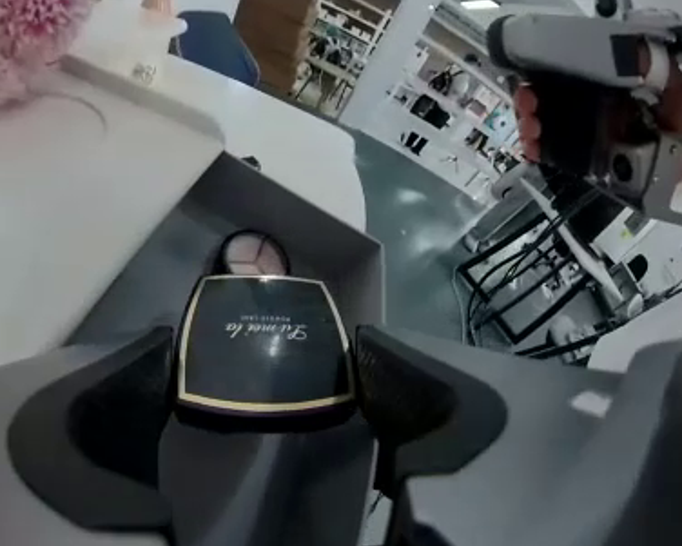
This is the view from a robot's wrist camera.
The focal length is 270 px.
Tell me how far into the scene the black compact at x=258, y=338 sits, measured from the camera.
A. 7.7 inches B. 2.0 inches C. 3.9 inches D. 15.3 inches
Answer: C. 3.9 inches
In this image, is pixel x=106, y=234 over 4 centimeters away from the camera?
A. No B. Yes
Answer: B. Yes
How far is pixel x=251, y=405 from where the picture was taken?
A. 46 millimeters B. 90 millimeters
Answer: B. 90 millimeters
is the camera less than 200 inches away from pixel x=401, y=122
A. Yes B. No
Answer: A. Yes
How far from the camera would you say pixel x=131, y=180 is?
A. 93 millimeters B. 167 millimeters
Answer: A. 93 millimeters
